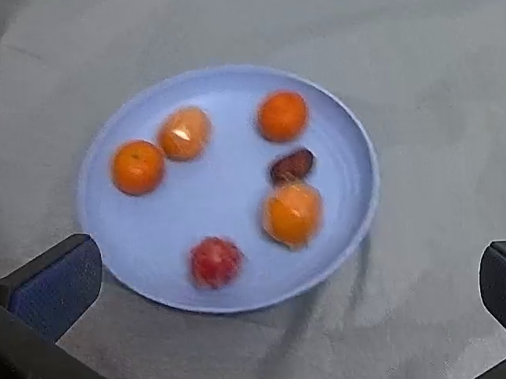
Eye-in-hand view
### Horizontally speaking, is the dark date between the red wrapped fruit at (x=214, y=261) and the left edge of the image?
no

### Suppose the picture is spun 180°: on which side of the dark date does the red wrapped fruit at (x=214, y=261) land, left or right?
right

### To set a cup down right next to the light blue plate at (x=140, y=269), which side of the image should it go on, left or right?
left

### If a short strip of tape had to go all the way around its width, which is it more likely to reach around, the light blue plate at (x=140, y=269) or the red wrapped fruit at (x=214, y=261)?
the red wrapped fruit

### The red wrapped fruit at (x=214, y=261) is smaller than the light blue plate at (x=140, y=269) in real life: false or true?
true

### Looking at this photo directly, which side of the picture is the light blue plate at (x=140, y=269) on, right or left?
left

